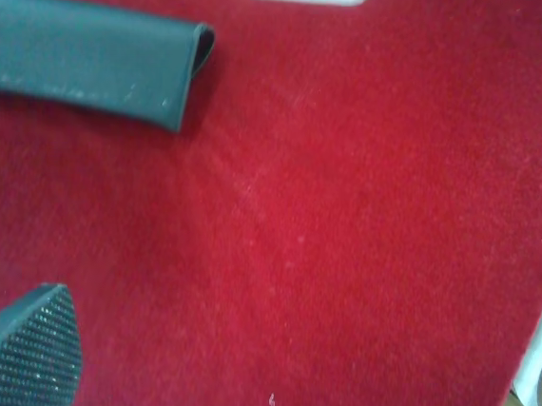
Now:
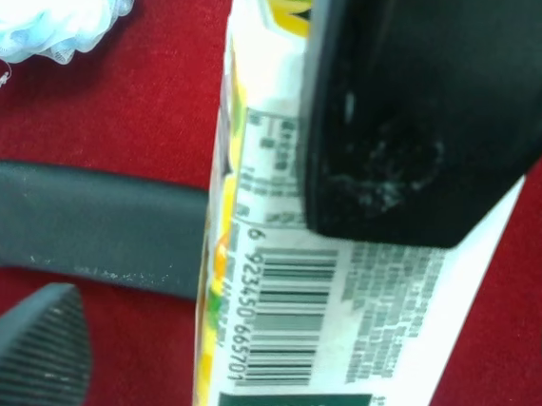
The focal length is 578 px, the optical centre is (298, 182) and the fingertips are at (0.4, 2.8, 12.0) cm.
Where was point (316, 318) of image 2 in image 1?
out of view
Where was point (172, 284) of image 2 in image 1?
[134, 104]
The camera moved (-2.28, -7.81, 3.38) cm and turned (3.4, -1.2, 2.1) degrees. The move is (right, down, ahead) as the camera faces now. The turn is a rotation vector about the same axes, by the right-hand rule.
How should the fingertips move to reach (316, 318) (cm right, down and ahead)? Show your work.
Match in image 1: out of view, so can't triangulate
Estimated depth ≈ 11.7 cm
Right of the camera = (x − centre x) × depth ÷ focal length = (316 − 298) × 11.7 ÷ 578 = 0.4 cm
Down from the camera = (y − centre y) × depth ÷ focal length = (318 − 182) × 11.7 ÷ 578 = 2.8 cm
From the fingertips = (right, down, depth) − fingertips = (0.4, 2.8, 11.7) − (0.4, 2.8, 12.0) = (0.0, 0.0, -0.3) cm
Between the fingers? yes
